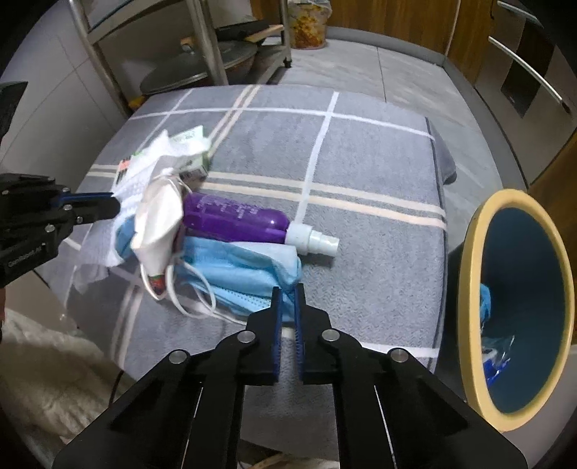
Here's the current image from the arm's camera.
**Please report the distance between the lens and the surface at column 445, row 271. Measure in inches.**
Looks like 6.0 in.

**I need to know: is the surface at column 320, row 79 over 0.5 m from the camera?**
Yes

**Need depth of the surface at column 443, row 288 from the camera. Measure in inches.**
I'd say 5.8 in.

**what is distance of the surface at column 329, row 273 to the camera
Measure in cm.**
About 16.6 cm from the camera.

